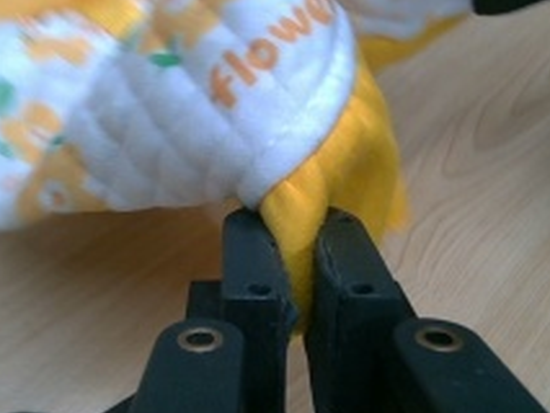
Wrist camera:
Q: Find the garment. Give the pixel, then the depth in cm. Write 'unknown' for anything that's not in the picture.
A: (174, 104), 10.6 centimeters
Q: Is point (378, 14) nearer the camera than point (533, 231) is? Answer yes or no.
A: yes
